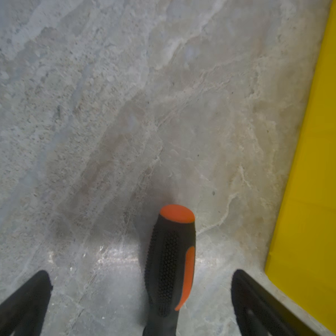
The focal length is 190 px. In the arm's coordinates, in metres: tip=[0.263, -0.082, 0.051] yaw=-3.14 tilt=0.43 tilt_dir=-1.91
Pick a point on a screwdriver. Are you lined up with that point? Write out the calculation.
Screwdriver: pixel (168, 262)
Spot straight below the gripper: (131, 242)
Error right in the image ≈ 0.021 m
Error up in the image ≈ -0.003 m
Image right, in the arm's axes = (cos(yaw), sin(yaw)) = (cos(-3.14), sin(-3.14)) = (-1.000, -0.002)
Image up, in the arm's axes = (-sin(yaw), cos(yaw)) = (0.002, -1.000)
Move = error right × image right + error up × image up = 0.021 × (-1.000, -0.002) + (-0.003) × (0.002, -1.000) = (-0.021, 0.003) m
Target = tip + move = (0.263, -0.082) + (-0.021, 0.003) = (0.242, -0.079) m
Length of the move = √((-0.021)² + 0.003²) = 0.021 m
Lined up (within 0.02 m)? 0.021 ≥ 0.02, so no
